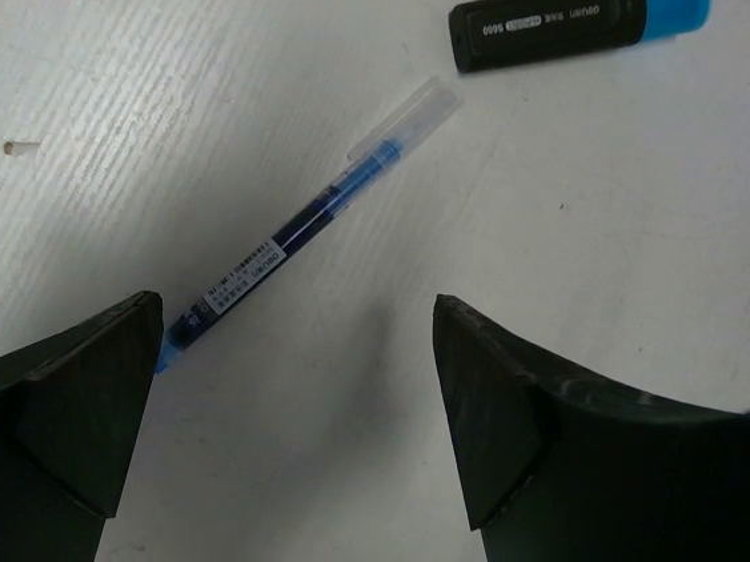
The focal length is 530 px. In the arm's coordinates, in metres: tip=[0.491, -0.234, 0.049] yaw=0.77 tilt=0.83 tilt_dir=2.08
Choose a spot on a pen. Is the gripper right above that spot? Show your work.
Pen: at (428, 108)
Spot straight below the gripper: (271, 286)
Offset right in the image ≈ 0.058 m
Offset up in the image ≈ 0.063 m
Image right, in the arm's axes = (cos(yaw), sin(yaw)) = (cos(0.77), sin(0.77)) = (0.718, 0.696)
Image up, in the arm's axes = (-sin(yaw), cos(yaw)) = (-0.696, 0.718)
Move = offset right × image right + offset up × image up = 0.058 × (0.718, 0.696) + 0.063 × (-0.696, 0.718) = (-0.002, 0.086) m
New position = tip + move = (0.491, -0.234) + (-0.002, 0.086) = (0.489, -0.148) m
Length of the move = √((-0.002)² + 0.086²) = 0.086 m
Lined up (within 0.02 m)? 0.086 ≥ 0.02, so no
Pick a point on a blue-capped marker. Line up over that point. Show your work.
Blue-capped marker: at (626, 8)
Spot straight below the gripper: (271, 286)
Offset right in the image ≈ 0.131 m
Offset up in the image ≈ 0.101 m
Image right, in the arm's axes = (cos(yaw), sin(yaw)) = (cos(0.77), sin(0.77)) = (0.718, 0.696)
Image up, in the arm's axes = (-sin(yaw), cos(yaw)) = (-0.696, 0.718)
Move = offset right × image right + offset up × image up = 0.131 × (0.718, 0.696) + 0.101 × (-0.696, 0.718) = (0.024, 0.164) m
New position = tip + move = (0.491, -0.234) + (0.024, 0.164) = (0.515, -0.070) m
Length of the move = √(0.024² + 0.164²) = 0.166 m
Lined up before the move (within 0.02 m)? 0.166 ≥ 0.02, so no
